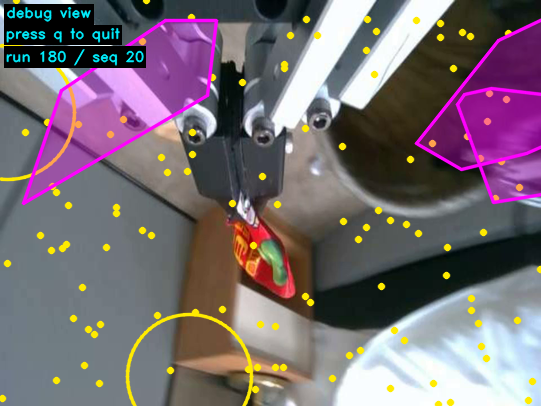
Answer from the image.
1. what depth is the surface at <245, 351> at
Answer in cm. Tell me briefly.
The depth is 77.0 cm.
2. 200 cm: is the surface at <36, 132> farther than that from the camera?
No
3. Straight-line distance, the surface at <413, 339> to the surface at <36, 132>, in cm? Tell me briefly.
Straight line: 120.4 cm.
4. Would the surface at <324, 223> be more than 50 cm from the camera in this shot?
Yes
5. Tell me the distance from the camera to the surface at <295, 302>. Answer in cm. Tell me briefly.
115.5 cm.
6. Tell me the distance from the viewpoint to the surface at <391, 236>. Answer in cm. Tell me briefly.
The surface at <391, 236> sits about 93.7 cm away.
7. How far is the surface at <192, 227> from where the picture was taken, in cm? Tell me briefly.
About 118.5 cm from the camera.
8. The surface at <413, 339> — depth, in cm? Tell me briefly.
It's roughly 73.1 cm from the lens.
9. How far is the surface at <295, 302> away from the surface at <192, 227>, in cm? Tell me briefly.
Roughly 50.0 cm.
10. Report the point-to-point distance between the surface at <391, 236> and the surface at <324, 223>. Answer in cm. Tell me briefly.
I get 27.0 cm.
